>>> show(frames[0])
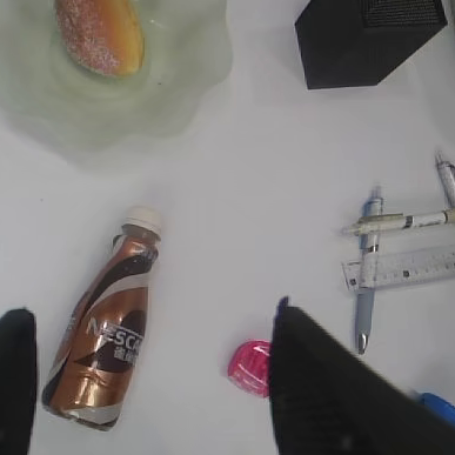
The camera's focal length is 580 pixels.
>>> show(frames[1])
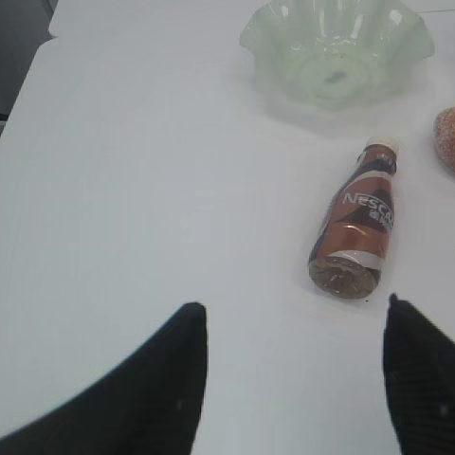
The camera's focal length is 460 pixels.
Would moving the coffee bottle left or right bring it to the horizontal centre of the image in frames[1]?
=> left
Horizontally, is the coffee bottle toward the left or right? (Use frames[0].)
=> left
